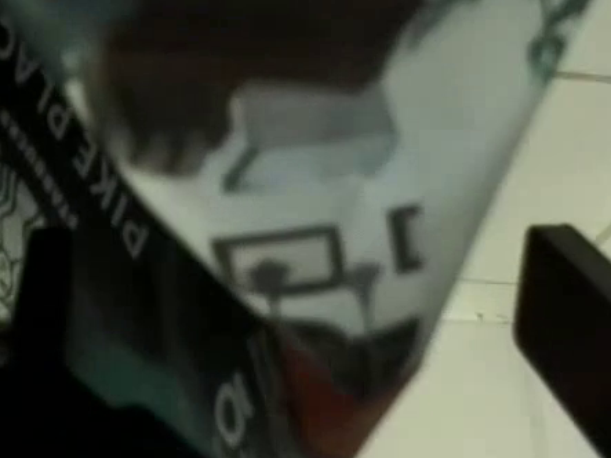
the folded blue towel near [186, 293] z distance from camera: no folded blue towel visible
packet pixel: [276, 58]
